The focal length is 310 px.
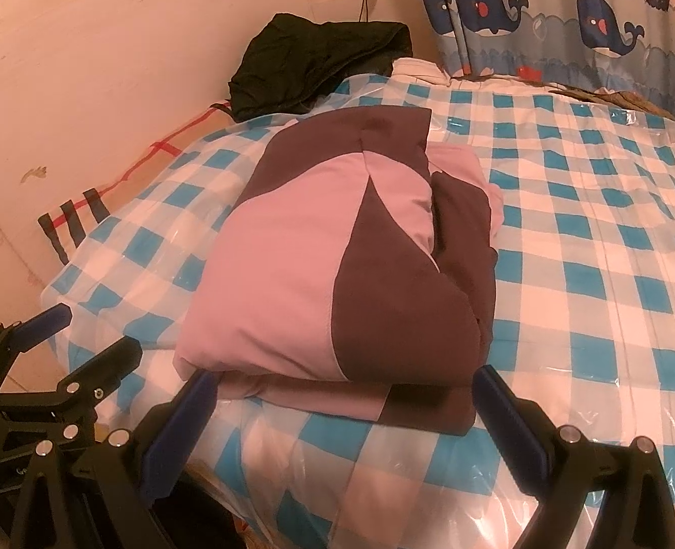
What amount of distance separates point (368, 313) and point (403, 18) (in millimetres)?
1179

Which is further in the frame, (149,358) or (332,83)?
(332,83)

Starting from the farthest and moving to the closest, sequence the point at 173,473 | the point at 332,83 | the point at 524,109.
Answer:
the point at 332,83
the point at 524,109
the point at 173,473

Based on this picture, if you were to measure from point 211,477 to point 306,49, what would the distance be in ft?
3.135

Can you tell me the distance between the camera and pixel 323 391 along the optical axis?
23.6cm

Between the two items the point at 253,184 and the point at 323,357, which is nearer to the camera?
the point at 323,357

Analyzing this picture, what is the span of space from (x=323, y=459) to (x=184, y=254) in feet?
1.131

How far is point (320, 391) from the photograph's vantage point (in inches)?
9.31

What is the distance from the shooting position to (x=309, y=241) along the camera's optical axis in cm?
21.5

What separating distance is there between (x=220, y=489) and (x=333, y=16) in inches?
52.77

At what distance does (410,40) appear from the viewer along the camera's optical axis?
753 mm

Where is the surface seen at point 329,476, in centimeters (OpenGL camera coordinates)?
(-0.8, -16.1, -21.1)

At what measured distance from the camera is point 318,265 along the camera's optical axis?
0.650 ft

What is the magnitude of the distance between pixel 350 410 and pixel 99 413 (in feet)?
1.112

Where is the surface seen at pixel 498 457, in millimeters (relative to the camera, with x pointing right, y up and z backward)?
(124, -140, -186)

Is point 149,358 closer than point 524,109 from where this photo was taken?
Yes

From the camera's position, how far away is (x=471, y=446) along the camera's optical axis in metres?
0.199

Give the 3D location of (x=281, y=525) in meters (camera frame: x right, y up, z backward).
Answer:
(-0.050, -0.215, -0.199)

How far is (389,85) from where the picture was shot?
0.688 meters

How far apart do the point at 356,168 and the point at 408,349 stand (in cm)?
15.9

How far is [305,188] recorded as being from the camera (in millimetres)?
255

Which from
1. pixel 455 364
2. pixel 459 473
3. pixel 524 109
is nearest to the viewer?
pixel 455 364

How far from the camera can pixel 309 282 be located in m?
0.191
